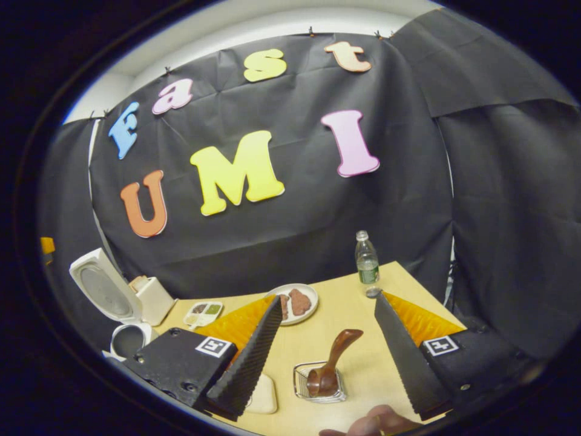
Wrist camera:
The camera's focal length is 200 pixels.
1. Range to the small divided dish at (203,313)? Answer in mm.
595
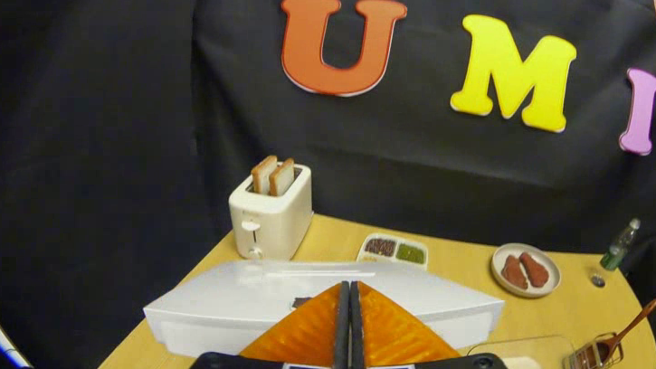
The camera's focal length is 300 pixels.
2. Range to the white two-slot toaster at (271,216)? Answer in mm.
497
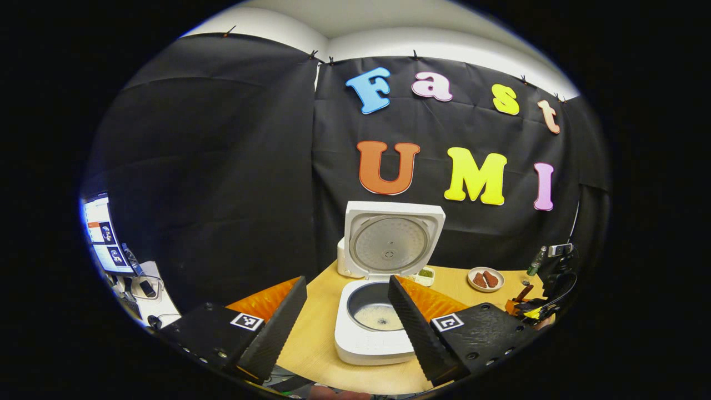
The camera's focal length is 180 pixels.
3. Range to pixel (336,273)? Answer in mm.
669
